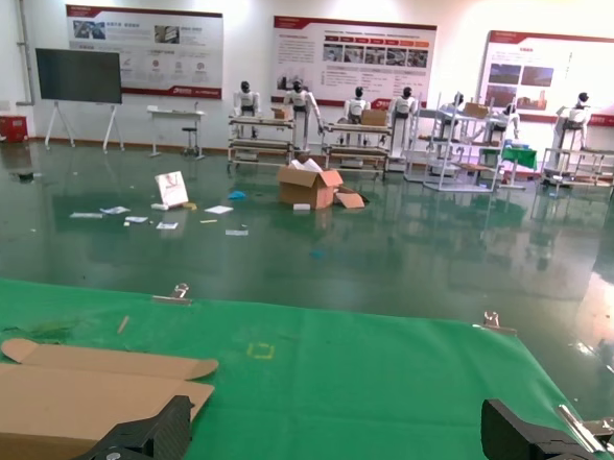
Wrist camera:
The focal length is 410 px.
The z-distance from the camera to the point at (83, 310) is 0.713 m.
The picture puts the point at (128, 103) at a depth of 6.682 m.
The point at (451, 322) is at a depth of 0.755 m.
The point at (304, 344) sits 0.660 m from the camera.
In the real scene, the point at (83, 310) and the point at (384, 444) are separated by 0.551 m, point to point.
From the point at (451, 322) to the point at (195, 310) it is 0.472 m.
The camera depth at the point at (384, 444) is 0.467 m.
